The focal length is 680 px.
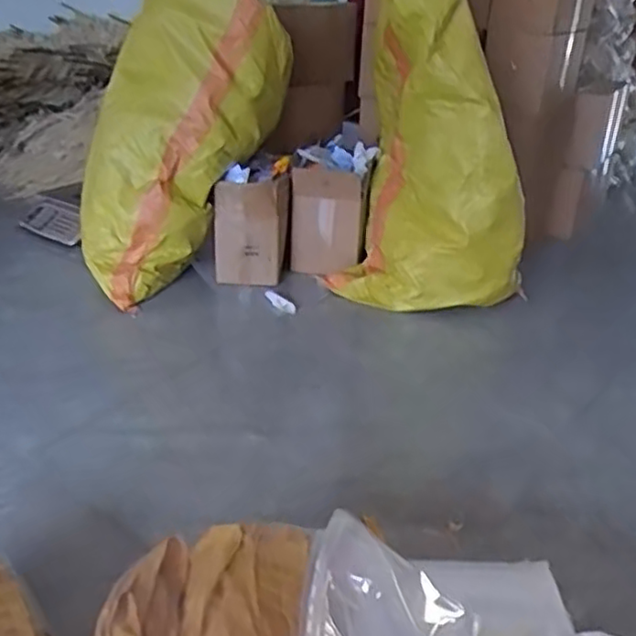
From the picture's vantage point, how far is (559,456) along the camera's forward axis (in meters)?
1.28

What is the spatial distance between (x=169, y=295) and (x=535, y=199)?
1.13m

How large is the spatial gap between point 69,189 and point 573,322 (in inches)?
63.08

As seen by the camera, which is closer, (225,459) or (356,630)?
(356,630)

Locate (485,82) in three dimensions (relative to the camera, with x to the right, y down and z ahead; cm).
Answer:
(37.7, -53.2, 153.5)

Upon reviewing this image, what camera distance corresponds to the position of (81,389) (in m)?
1.48

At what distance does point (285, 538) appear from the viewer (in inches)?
34.62

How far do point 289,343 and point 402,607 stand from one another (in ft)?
3.11

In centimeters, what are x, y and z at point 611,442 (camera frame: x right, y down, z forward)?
(55.1, 23.3, 131.1)

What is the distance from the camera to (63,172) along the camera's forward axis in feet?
7.62

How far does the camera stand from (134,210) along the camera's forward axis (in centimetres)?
170.2

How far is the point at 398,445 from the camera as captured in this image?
4.420ft

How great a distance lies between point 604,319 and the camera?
172.4 centimetres

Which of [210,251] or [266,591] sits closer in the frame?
[266,591]

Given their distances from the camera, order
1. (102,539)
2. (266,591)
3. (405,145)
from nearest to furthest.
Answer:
1. (266,591)
2. (102,539)
3. (405,145)

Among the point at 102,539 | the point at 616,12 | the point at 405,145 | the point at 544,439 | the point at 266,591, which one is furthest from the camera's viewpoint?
the point at 616,12

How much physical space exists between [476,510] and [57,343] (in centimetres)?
102.9

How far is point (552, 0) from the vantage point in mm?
1669

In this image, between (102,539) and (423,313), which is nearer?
(102,539)

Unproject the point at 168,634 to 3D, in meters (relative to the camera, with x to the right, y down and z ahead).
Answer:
(-0.159, 0.336, 0.722)

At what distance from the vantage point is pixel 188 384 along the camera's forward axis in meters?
1.59

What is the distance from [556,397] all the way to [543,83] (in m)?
0.86

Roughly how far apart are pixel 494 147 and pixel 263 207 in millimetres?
599
